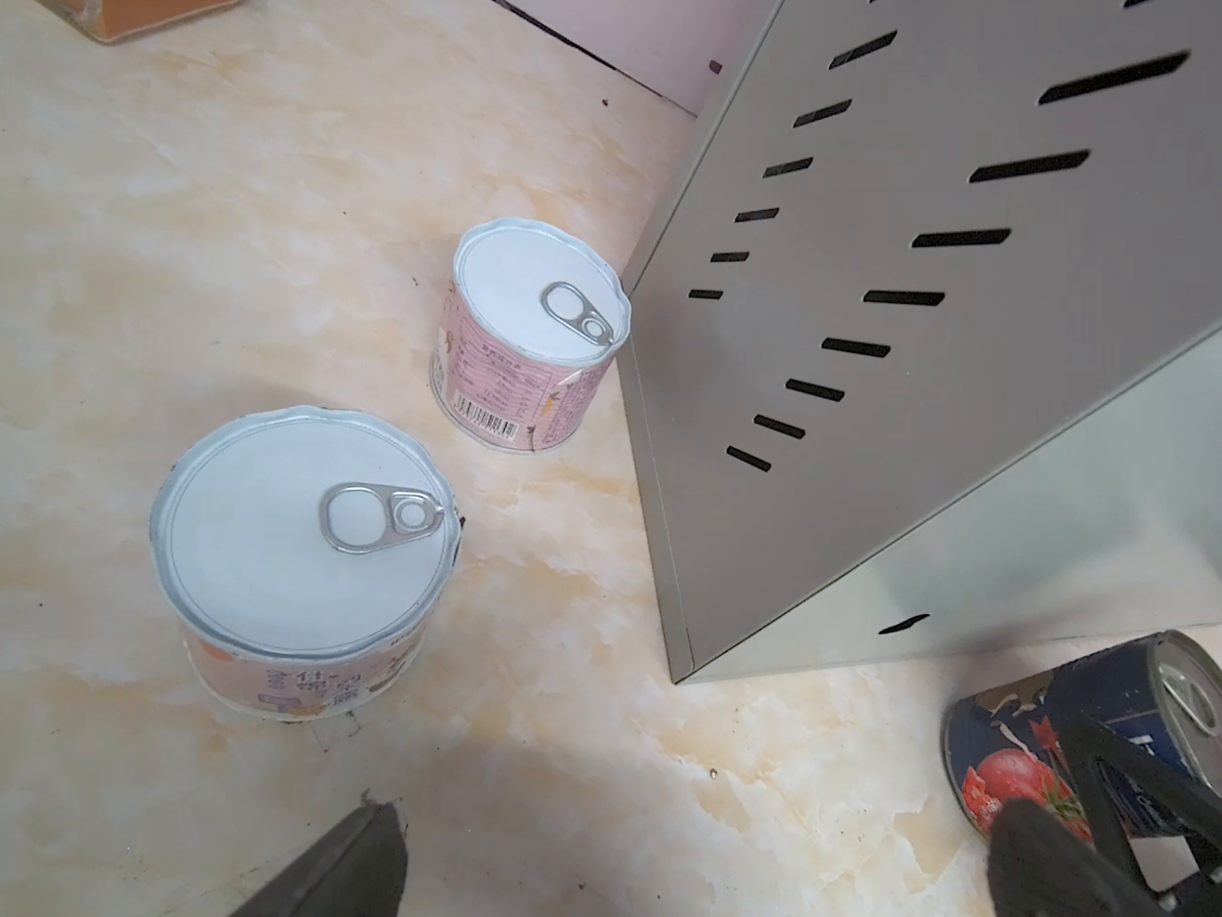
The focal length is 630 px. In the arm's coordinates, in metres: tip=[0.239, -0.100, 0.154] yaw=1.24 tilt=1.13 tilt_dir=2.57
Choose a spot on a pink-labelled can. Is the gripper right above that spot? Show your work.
Pink-labelled can: pixel (534, 329)
Spot straight below the gripper: (483, 905)
Error right in the image ≈ -0.024 m, ignoring height (the point only appears right of the landing spot because of the viewpoint)
Error up in the image ≈ 0.178 m
Image right, in the arm's axes = (cos(yaw), sin(yaw)) = (cos(1.24), sin(1.24)) = (0.325, 0.946)
Image up, in the arm's axes = (-sin(yaw), cos(yaw)) = (-0.946, 0.325)
Move = error right * image right + error up * image up = -0.024 * (0.325, 0.946) + 0.178 * (-0.946, 0.325) = (-0.176, 0.035) m
Goal = tip + move = (0.239, -0.100) + (-0.176, 0.035) = (0.063, -0.065) m
Length of the move = sqrt((-0.176)^2 + 0.035^2) = 0.179 m
Lined up (within 0.02 m)? 0.179 >= 0.02, so no
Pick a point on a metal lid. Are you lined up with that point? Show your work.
Metal lid: pixel (305, 510)
Spot straight below the gripper: (483, 905)
Error right in the image ≈ -0.077 m
Error up in the image ≈ 0.085 m
Image right, in the arm's axes = (cos(yaw), sin(yaw)) = (cos(1.24), sin(1.24)) = (0.325, 0.946)
Image up, in the arm's axes = (-sin(yaw), cos(yaw)) = (-0.946, 0.325)
Move = error right * image right + error up * image up = -0.077 * (0.325, 0.946) + 0.085 * (-0.946, 0.325) = (-0.105, -0.045) m
Goal = tip + move = (0.239, -0.100) + (-0.105, -0.045) = (0.134, -0.145) m
Length of the move = sqrt((-0.105)^2 + (-0.045)^2) = 0.114 m
Lined up (within 0.02 m)? 0.114 >= 0.02, so no
